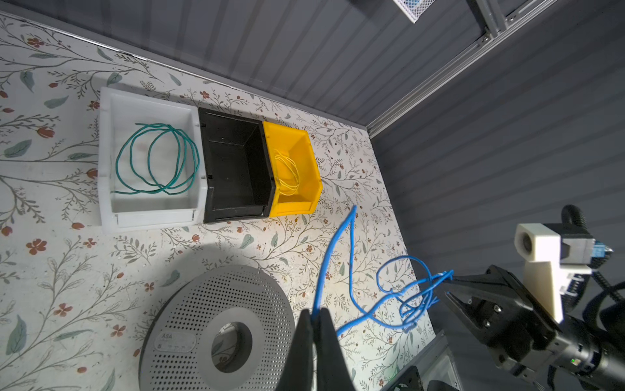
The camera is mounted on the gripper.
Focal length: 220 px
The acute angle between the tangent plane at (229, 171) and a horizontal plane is 1°.
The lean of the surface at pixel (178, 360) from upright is 88°.
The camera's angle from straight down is 44°.
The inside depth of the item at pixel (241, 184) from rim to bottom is 76 millimeters.
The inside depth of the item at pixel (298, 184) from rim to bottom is 73 millimeters.
